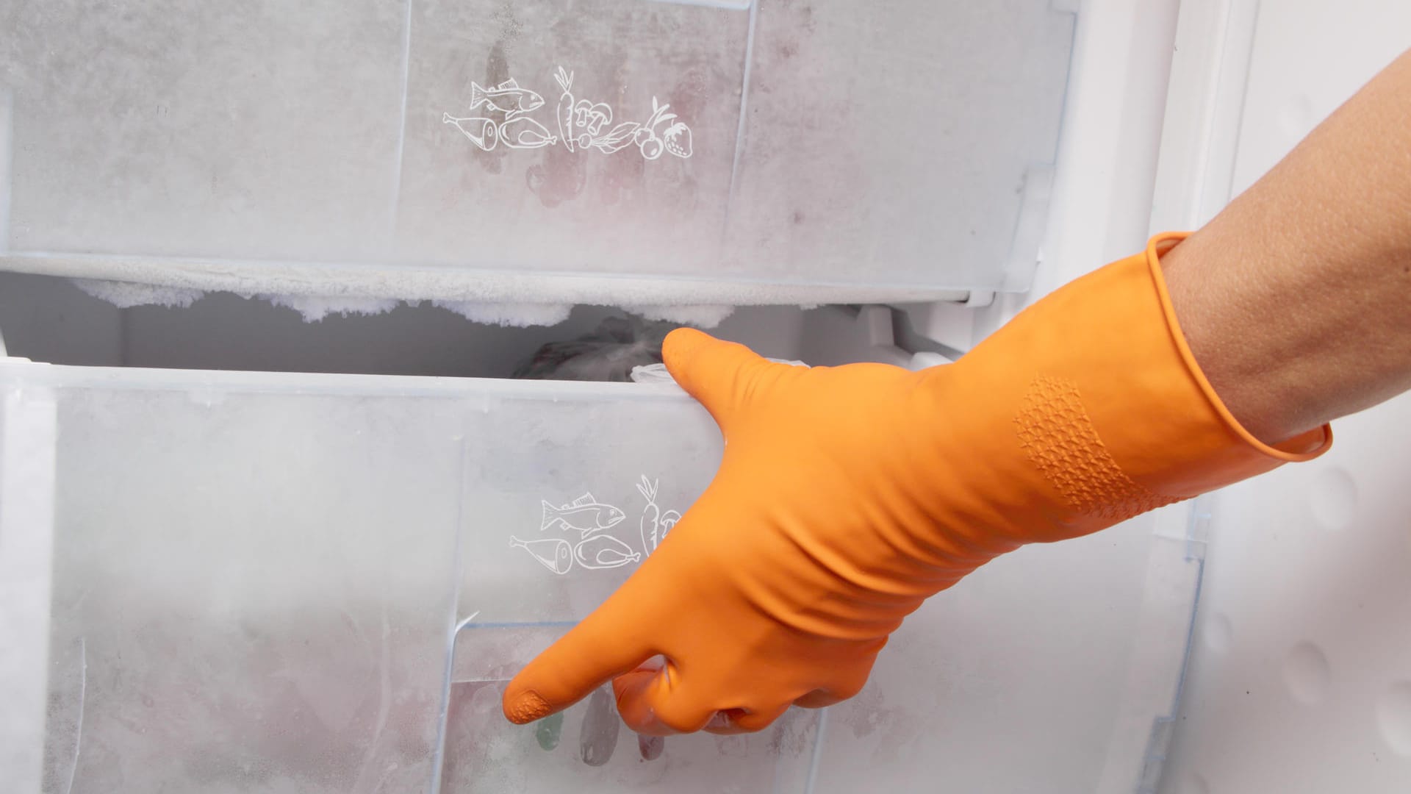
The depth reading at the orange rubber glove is 44.5 cm.
